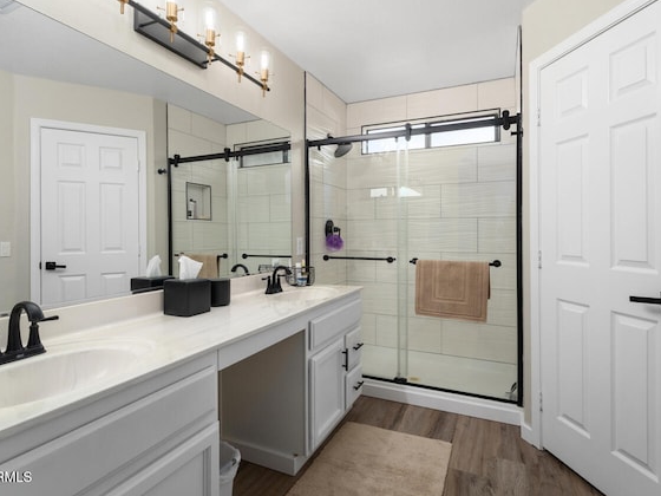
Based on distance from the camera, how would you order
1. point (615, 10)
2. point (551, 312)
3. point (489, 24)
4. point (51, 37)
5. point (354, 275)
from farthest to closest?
point (354, 275) > point (489, 24) > point (551, 312) > point (615, 10) > point (51, 37)

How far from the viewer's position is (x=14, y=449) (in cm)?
66

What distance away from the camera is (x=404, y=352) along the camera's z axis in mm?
2857

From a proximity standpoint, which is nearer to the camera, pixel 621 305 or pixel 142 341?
pixel 142 341

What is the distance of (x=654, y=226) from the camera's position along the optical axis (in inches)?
57.6

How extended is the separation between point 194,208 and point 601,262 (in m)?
1.94

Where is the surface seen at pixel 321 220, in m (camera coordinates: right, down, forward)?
(-0.07, -0.23, 3.06)

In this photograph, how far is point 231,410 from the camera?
2018mm

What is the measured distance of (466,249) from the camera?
2722 mm

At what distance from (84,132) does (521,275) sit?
238 centimetres

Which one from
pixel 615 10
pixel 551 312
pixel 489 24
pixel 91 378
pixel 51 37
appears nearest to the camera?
pixel 91 378

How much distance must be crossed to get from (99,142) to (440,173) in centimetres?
229

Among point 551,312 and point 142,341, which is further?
point 551,312

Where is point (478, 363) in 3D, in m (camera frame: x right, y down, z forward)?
(1.16, 0.90, 2.91)

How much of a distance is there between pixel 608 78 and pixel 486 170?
3.59 ft

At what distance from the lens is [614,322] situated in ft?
5.34

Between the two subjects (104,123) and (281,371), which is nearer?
(104,123)

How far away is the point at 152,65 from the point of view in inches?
64.4

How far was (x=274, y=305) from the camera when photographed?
72.9 inches

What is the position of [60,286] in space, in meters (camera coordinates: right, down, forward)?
(-0.95, 0.13, 1.28)

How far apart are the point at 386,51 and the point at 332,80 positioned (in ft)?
2.04

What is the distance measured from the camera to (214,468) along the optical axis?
1.13 metres

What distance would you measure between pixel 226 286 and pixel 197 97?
3.23 feet
